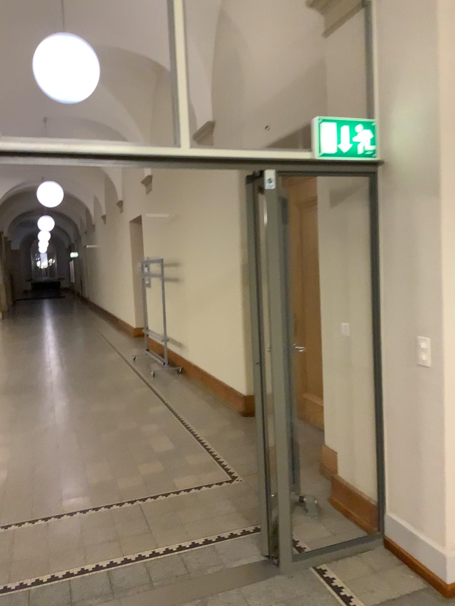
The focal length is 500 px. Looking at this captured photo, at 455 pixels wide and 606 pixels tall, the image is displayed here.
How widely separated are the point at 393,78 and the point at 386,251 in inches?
34.3

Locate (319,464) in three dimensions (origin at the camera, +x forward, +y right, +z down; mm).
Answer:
(2879, 535, 961)

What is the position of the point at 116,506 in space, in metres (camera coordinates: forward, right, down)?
(3.44, -0.76, 1.44)

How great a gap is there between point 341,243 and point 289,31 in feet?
6.32

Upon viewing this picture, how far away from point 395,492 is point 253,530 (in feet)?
2.94

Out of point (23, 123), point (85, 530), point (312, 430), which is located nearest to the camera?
point (23, 123)

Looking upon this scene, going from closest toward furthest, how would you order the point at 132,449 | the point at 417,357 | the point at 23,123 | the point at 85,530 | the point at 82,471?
the point at 23,123 < the point at 417,357 < the point at 85,530 < the point at 82,471 < the point at 132,449

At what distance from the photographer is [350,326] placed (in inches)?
119

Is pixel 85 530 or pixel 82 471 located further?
pixel 82 471

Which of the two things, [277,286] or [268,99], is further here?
[268,99]

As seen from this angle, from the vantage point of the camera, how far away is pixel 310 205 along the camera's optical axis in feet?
12.4

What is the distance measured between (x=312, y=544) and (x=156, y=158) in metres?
2.25

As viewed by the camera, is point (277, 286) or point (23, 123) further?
point (277, 286)

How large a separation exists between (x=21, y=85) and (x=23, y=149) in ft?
0.92

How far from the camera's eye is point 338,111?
2988mm

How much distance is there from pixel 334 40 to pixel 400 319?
171 centimetres

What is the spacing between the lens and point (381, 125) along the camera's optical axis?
8.62 feet

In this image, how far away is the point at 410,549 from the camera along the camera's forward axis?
2670 mm

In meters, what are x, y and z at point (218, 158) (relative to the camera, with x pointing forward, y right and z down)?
(2.42, -0.04, -0.66)

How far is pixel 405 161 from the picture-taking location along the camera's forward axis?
2.49 metres

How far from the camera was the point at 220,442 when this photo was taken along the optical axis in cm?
453

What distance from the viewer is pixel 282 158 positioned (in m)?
2.50

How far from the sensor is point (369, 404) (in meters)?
2.90
